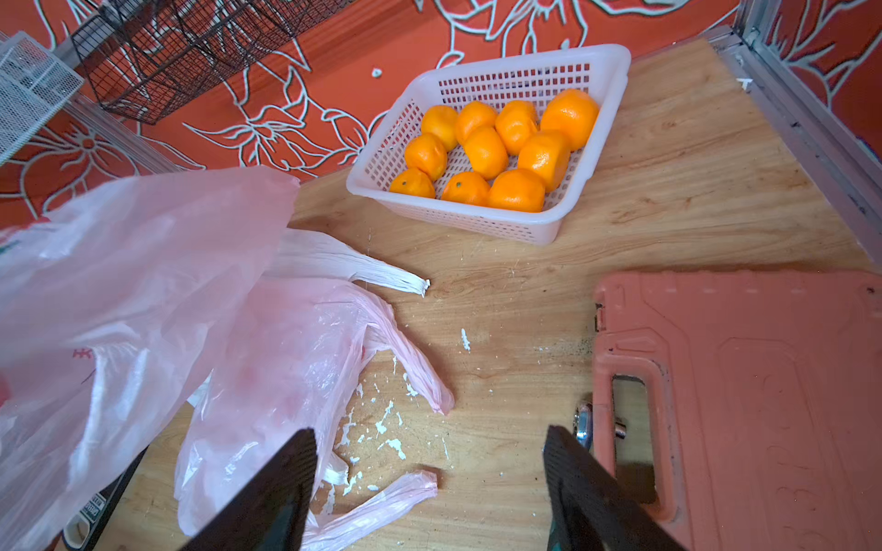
How much more forward travel do the fingers need to be level with the orange near 571,111 (centimetres)? Just the number.
38.6
Self-check: in my camera frame, up or down to aim at the orange near 571,111?
up
Work out how far left or right the orange near 571,111 is from the claw. (in centimetres)
17.9 right
